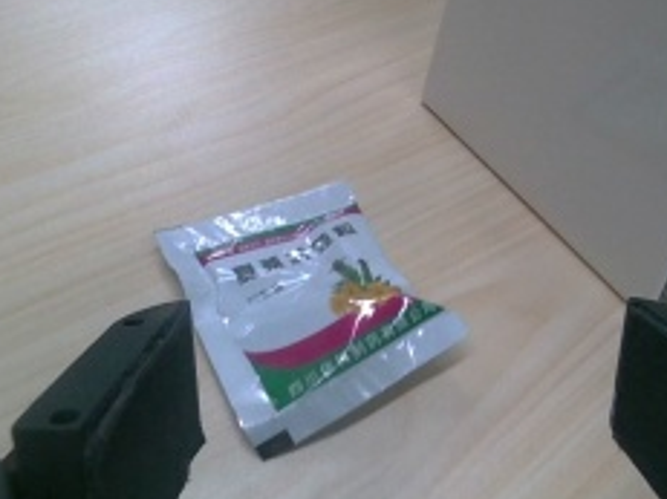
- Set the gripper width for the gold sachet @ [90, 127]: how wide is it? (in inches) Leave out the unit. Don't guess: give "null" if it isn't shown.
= null
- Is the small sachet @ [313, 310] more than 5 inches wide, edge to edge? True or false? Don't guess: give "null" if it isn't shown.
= False
